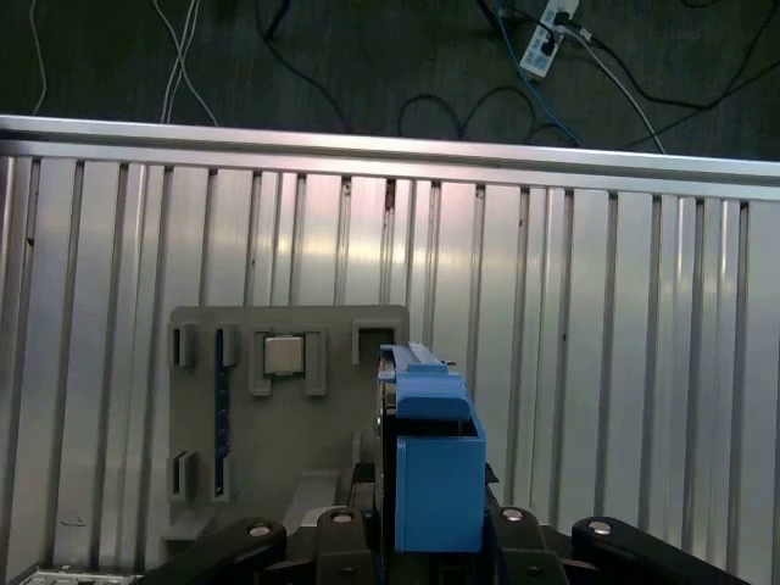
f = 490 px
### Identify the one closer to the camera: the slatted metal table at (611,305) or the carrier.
the carrier

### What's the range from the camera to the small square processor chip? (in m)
about 0.408 m

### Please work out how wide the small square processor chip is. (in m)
about 0.032 m

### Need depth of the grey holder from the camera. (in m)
about 0.415 m

